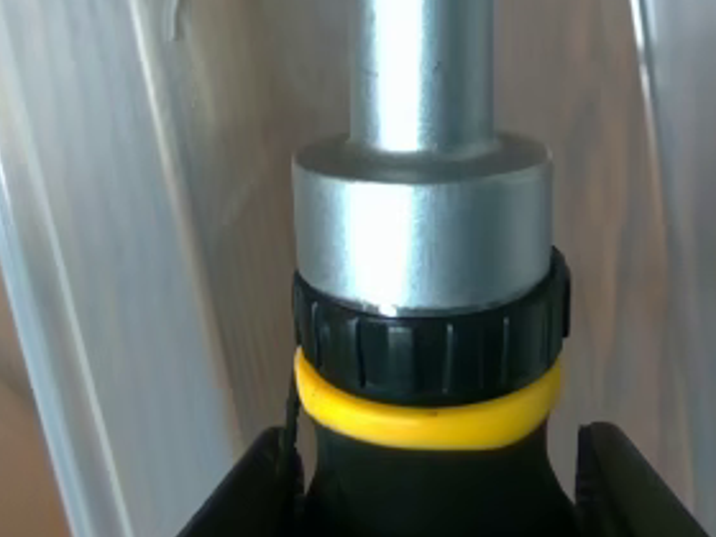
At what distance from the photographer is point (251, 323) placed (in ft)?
0.967

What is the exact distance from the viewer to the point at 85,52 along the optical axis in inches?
10.65

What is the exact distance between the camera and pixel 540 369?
78 mm

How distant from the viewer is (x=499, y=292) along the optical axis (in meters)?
0.073

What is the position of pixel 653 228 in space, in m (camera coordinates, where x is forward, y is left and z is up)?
(0.280, -0.103, 0.014)

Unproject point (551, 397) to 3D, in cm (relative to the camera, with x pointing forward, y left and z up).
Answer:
(8.0, -1.9, -1.2)

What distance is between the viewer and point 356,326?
7.5cm

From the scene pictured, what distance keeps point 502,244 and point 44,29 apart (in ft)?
0.784

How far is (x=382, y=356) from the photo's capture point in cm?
7.4

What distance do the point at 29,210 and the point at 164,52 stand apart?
0.315 ft

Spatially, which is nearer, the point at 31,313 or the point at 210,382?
the point at 31,313

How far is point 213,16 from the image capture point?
0.872 feet

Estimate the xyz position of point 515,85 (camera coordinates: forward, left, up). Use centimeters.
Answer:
(26.9, -5.3, 6.1)

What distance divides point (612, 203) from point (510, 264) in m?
0.220

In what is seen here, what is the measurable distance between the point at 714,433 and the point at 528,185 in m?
0.266

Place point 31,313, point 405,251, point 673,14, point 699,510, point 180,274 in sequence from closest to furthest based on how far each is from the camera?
point 405,251 → point 31,313 → point 673,14 → point 180,274 → point 699,510

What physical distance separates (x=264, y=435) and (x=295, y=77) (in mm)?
195

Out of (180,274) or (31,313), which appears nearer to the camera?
(31,313)

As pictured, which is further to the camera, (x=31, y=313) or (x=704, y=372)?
(x=704, y=372)

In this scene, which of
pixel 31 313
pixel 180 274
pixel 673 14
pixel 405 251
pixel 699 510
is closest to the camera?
pixel 405 251

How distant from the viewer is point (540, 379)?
0.078m

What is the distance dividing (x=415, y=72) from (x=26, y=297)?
147mm

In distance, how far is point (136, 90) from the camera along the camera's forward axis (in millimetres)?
273
